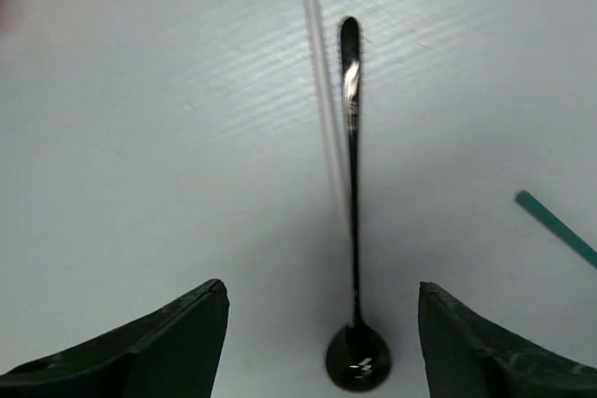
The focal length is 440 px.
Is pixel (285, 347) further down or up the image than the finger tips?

Down

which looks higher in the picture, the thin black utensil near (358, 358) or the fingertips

The fingertips

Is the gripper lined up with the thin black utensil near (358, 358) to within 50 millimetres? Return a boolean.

False

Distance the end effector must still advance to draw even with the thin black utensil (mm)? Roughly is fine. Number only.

24

